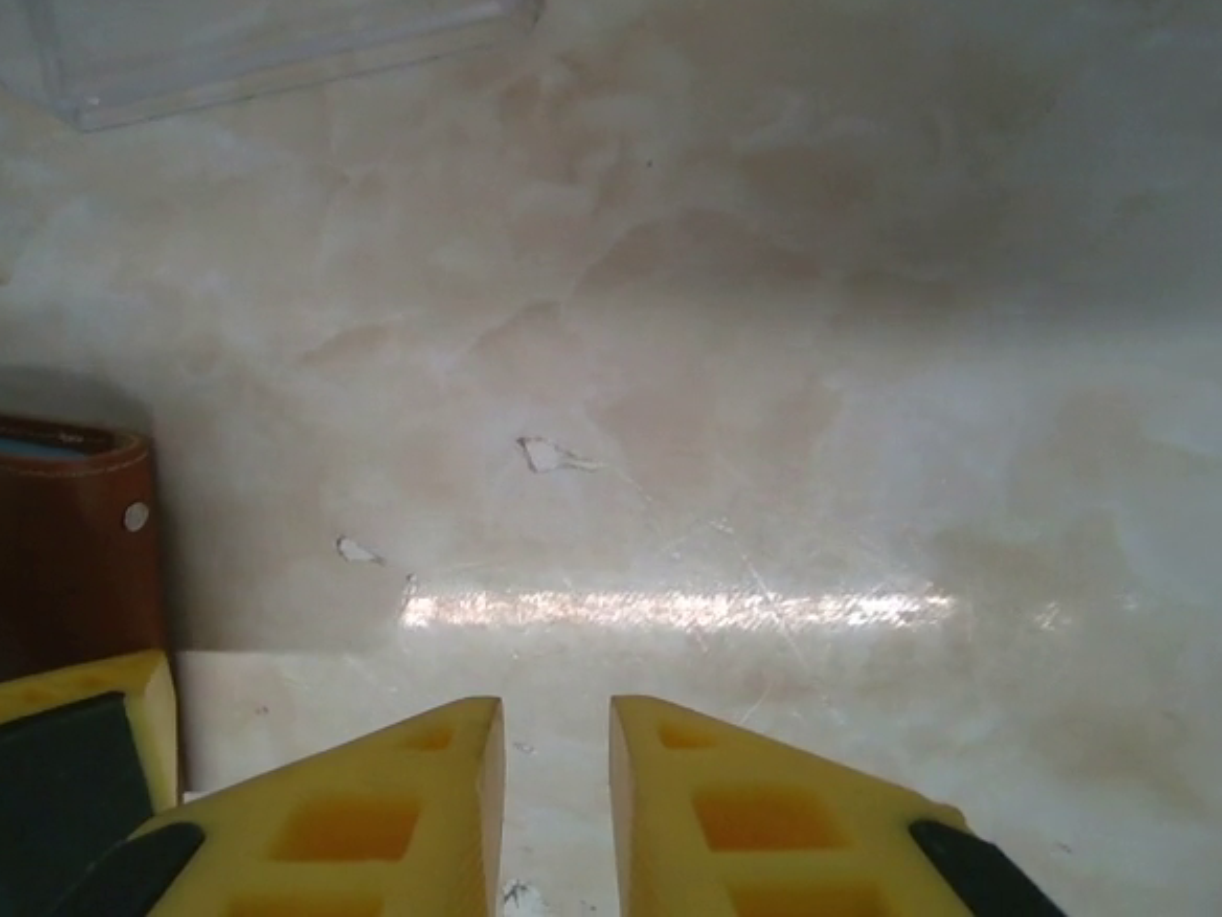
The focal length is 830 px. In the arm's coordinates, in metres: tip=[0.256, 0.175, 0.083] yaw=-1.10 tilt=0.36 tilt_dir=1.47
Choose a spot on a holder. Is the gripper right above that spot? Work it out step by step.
Holder: pixel (19, 562)
Spot straight below the gripper: (667, 510)
Error right in the picture ≈ -0.135 m
Error up in the picture ≈ -0.016 m
Picture right, in the arm's axes = (cos(yaw), sin(yaw)) = (cos(-1.10), sin(-1.10)) = (0.454, -0.891)
Picture up, in the arm's axes = (-sin(yaw), cos(yaw)) = (0.891, 0.454)
Move = error right × picture right + error up × picture up = -0.135 × (0.454, -0.891) + (-0.016) × (0.891, 0.454) = (-0.076, 0.113) m
New position = tip + move = (0.256, 0.175) + (-0.076, 0.113) = (0.180, 0.288) m
Length of the move = √((-0.076)² + 0.113²) = 0.136 m
Lined up (within 0.02 m)? 0.136 ≥ 0.02, so no
